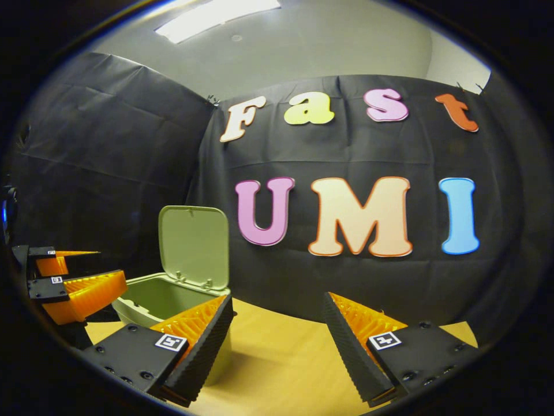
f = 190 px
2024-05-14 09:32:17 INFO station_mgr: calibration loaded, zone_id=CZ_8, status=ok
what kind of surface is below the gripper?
It's a light yellowish-brown, wood-like tabletop.
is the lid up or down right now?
The lid is up, so the container is open.
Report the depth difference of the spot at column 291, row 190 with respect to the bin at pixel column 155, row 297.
~15.5 inches
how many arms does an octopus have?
An octopus has eight arms.
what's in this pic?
A fisheye view of black and orange gripper fingers near a green lidded bin, with colourful letters spelling "Fast UMI" on a black backdrop.
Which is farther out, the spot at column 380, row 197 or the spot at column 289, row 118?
the spot at column 289, row 118
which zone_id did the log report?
The log reported zone_id CZ_8.
